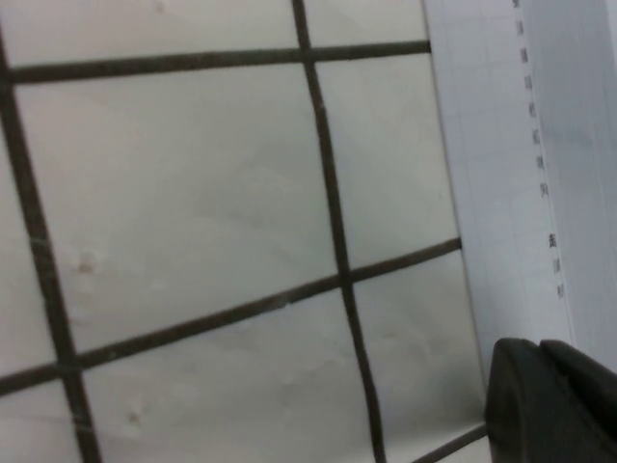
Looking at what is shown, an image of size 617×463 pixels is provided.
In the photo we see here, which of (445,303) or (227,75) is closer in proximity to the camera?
(227,75)

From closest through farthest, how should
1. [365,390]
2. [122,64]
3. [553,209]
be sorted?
[122,64] < [365,390] < [553,209]

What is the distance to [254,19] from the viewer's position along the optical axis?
0.116m

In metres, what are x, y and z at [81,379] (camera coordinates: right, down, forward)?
(-0.038, 0.024, 0.099)

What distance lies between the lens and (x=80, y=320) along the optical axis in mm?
99

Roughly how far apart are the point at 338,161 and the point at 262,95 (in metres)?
0.021

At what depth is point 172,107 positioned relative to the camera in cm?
10.7

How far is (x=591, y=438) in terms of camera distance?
0.077 meters

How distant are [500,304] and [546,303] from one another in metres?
0.016

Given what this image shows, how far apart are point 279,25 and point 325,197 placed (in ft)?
0.119

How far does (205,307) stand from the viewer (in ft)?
0.360

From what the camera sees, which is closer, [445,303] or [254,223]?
[254,223]

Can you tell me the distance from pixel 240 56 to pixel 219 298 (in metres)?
0.047

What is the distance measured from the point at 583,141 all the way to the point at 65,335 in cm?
14.2

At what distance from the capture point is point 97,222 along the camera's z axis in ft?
0.331

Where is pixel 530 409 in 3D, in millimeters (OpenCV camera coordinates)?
(33, 25, 85)

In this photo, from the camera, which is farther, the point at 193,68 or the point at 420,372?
the point at 420,372

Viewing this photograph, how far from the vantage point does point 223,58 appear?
0.112 meters

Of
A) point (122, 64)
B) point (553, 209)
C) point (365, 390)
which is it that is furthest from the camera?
point (553, 209)

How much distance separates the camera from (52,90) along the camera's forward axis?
9.8 cm

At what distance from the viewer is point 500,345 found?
110mm

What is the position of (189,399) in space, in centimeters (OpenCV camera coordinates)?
(-2.1, 3.0, 10.8)

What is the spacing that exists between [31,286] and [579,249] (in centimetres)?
13.7
